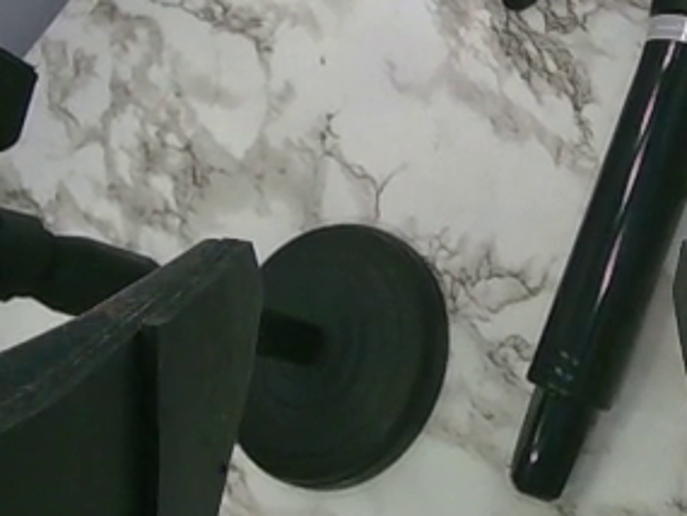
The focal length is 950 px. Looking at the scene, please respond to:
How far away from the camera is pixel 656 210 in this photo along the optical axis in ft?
1.039

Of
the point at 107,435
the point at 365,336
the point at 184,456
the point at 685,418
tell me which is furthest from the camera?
the point at 365,336

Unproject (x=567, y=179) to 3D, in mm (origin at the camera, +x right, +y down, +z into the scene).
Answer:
(89, -31, 371)

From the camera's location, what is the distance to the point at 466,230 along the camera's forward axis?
1.294 ft

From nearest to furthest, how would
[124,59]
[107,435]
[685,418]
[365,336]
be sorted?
[107,435]
[685,418]
[365,336]
[124,59]

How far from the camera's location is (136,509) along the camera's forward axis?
107mm

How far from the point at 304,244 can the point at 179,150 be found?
125 mm

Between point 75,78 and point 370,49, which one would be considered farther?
point 75,78

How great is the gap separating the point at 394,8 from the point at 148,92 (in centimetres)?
16.4

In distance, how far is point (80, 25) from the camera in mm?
605

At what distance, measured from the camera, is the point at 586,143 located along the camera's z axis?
37.0 cm

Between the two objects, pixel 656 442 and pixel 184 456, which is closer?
pixel 184 456

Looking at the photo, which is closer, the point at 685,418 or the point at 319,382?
the point at 685,418

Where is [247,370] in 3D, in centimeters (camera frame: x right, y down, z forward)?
(-1.4, 1.6, 14.9)

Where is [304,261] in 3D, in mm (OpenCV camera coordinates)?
(-16, 1, 422)

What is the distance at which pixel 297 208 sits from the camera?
1.489 ft

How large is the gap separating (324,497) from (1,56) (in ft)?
0.753

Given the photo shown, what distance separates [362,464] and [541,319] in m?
0.089

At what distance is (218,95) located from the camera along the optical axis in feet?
1.676

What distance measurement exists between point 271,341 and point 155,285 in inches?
10.16

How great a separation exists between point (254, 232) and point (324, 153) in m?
0.051

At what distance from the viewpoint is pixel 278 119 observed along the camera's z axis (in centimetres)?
47.8

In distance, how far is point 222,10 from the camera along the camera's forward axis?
52.8 centimetres
